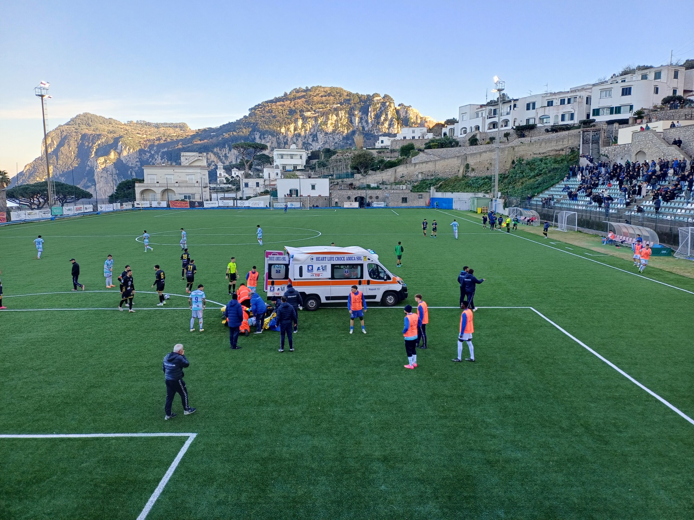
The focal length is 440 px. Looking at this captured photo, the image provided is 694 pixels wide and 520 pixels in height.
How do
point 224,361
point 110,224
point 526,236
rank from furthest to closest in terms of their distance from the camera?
1. point 110,224
2. point 526,236
3. point 224,361

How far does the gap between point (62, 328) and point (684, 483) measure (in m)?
16.9

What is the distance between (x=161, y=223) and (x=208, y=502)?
172ft

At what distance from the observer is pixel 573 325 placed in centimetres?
1511

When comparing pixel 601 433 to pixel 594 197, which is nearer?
pixel 601 433

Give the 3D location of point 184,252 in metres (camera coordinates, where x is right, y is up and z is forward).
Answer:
(-9.05, 0.45, 24.67)

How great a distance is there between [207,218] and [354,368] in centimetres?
5551

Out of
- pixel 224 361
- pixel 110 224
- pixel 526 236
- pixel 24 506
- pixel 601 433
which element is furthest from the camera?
pixel 110 224

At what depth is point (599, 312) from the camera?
1655cm

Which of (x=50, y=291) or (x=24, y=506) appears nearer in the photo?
(x=24, y=506)

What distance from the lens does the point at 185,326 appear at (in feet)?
49.3

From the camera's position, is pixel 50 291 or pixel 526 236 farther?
pixel 526 236

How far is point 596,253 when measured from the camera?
29.9 metres

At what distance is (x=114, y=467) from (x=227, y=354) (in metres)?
5.12

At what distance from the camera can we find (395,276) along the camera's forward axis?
18234mm

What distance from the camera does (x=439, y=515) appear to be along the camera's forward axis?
6398 millimetres

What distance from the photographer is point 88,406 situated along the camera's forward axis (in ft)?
31.3

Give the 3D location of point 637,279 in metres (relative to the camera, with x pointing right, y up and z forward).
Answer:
(14.56, -0.96, 22.14)

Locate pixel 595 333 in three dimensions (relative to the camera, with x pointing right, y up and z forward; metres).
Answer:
(8.01, -2.37, 14.24)

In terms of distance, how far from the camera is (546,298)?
18.6m

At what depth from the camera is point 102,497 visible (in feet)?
22.2

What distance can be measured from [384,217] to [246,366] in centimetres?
5183

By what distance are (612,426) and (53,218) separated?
71.5 metres
